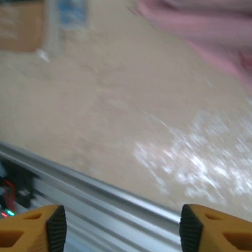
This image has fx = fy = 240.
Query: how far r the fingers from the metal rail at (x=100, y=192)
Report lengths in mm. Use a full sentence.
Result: The gap between the jaw tips and the metal rail at (x=100, y=192) is about 240 millimeters.
